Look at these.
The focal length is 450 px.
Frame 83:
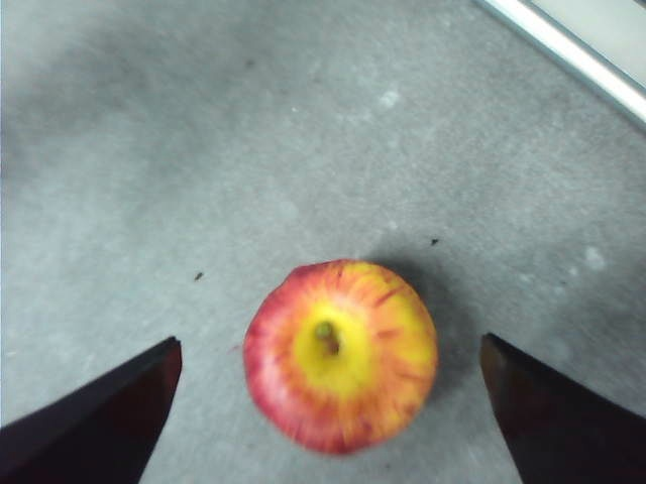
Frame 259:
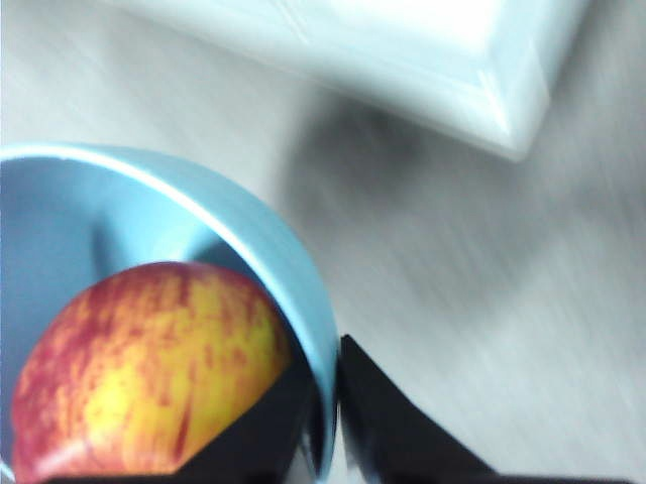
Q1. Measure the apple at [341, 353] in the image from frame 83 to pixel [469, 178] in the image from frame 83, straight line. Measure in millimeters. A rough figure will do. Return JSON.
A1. {"value_mm": 112}

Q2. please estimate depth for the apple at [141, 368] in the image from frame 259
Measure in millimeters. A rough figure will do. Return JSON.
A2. {"value_mm": 89}

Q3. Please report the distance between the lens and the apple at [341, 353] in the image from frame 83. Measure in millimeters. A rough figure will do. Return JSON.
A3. {"value_mm": 154}

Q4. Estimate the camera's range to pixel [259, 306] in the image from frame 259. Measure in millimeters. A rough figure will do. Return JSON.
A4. {"value_mm": 113}

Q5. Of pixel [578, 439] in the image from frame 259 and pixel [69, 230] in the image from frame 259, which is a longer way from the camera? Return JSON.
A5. {"value": "pixel [578, 439] in the image from frame 259"}

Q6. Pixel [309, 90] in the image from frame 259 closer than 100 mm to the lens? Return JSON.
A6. {"value": false}

